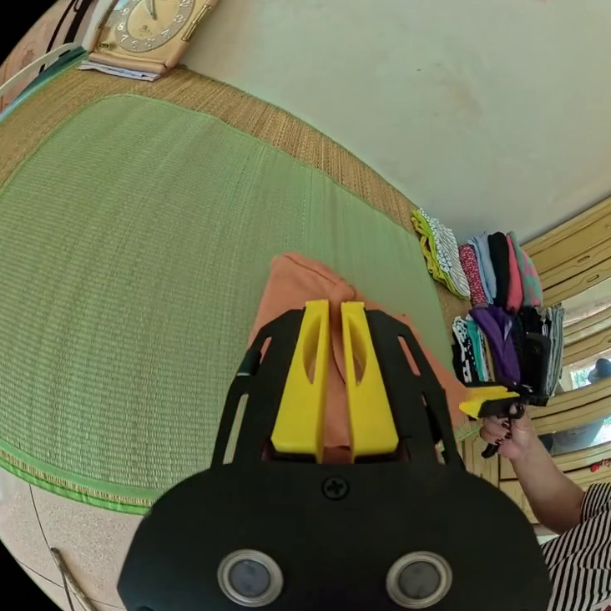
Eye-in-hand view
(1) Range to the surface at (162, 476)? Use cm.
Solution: about 22.2 cm
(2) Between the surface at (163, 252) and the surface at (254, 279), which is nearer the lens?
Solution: the surface at (163, 252)
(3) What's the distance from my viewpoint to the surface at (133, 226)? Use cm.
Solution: about 32.6 cm
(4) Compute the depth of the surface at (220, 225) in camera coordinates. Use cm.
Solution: about 42.2 cm
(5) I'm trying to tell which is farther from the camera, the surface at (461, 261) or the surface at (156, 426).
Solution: the surface at (461, 261)
